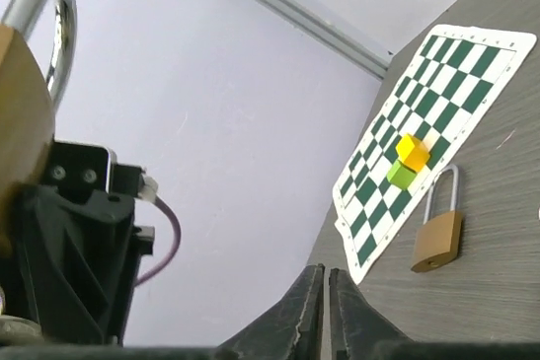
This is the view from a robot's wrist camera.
Operator: If a spotlight crossed the photo starting at the right edge, would it light the brass padlock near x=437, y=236 before or after lighting the centre?
Robot: before
Operator: If the photo were a map with north at the top, would the shackle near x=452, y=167 be north of the brass padlock?
Robot: yes
